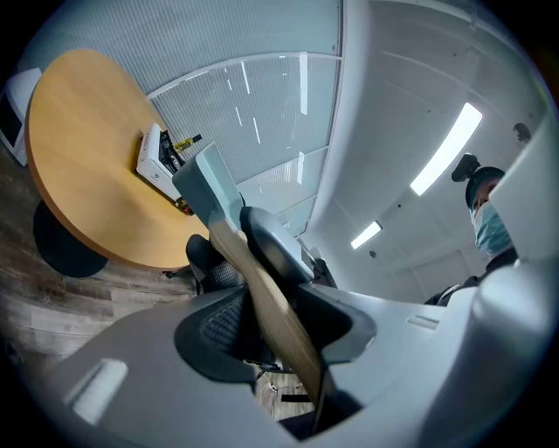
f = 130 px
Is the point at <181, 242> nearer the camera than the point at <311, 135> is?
Yes.
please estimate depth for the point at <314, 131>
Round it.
Maybe 1.3 m.
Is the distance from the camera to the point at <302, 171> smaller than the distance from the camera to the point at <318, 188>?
Yes.
